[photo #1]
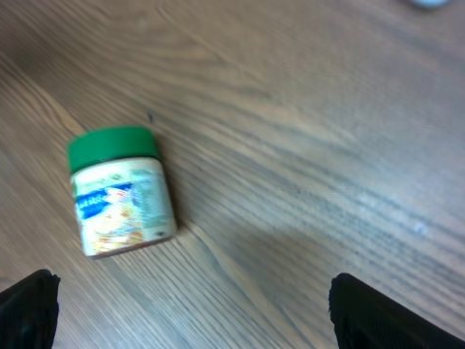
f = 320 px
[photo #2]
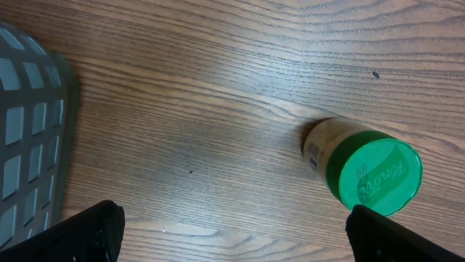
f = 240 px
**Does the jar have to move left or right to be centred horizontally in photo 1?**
right

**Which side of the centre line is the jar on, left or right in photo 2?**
right

